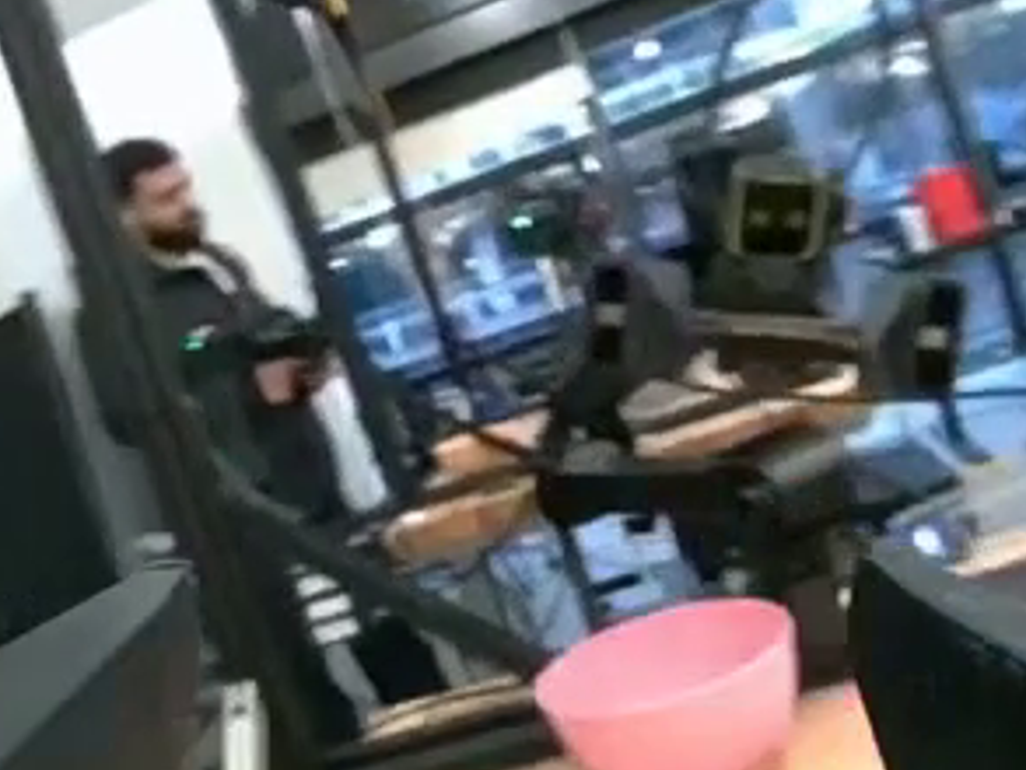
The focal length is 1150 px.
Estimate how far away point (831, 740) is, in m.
0.638
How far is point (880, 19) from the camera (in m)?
4.285
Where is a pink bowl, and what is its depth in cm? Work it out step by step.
Position in the image: (688, 726)
Edges: (563, 741), (792, 665)
Apparent span = sqrt((792 - 563)**2 + (741 - 665)**2) = 241 px
Physical span ~ 13.0 cm
Distance from the camera = focal length * physical span / apparent span = 1150 * 13.0 / 241 = 62.0 cm
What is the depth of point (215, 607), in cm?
76.4
